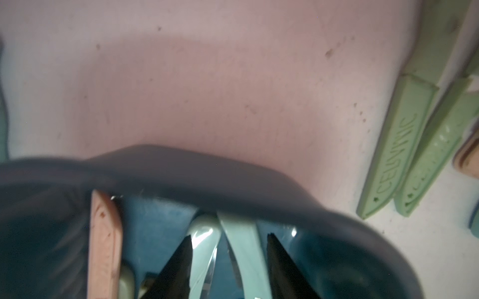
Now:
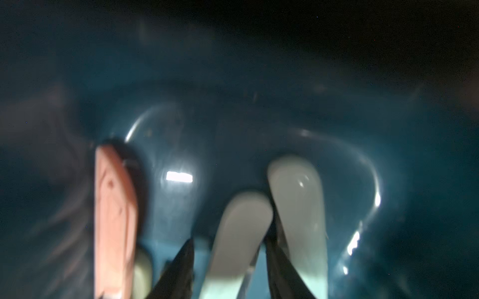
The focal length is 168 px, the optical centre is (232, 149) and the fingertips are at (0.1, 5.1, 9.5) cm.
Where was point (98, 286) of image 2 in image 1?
[88, 297]
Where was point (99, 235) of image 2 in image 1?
[92, 253]
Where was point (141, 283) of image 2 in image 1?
[125, 292]
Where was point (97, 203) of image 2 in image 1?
[92, 229]
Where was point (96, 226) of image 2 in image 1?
[90, 247]
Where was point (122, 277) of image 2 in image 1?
[110, 286]
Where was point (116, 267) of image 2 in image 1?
[105, 278]
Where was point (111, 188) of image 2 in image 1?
[103, 217]
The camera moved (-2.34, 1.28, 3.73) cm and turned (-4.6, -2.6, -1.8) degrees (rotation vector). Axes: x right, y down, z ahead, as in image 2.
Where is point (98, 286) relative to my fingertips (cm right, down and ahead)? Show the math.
Same point in image 1: (88, 297)
Lens distortion: small, but non-square pixels can throw off triangulation
Depth by eye ≈ 9.6 cm
Right of the camera ≈ -7.7 cm
Down from the camera ≈ 7.3 cm
From the fingertips = (right, down, depth) − fingertips = (-7.7, 7.3, 9.6) − (0.1, 5.1, 9.5) = (-7.8, 2.2, 0.1) cm
Would closing now pinch that exact spot? no
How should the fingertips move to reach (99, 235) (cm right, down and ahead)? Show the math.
Same point in image 1: (92, 253)
Lens distortion: small
Without the rotation = (92, 253) rotated by (4.6, 2.6, 1.8) degrees = (107, 228)
Disparity in x = 107 − 99 = 8 px, too small to triangulate
Depth by eye ≈ 8.3 cm
Right of the camera ≈ -6.6 cm
Down from the camera ≈ 4.0 cm
From the fingertips = (right, down, depth) − fingertips = (-6.6, 4.0, 8.3) − (0.1, 5.1, 9.5) = (-6.7, -1.1, -1.2) cm
Would closing now pinch that exact spot? no
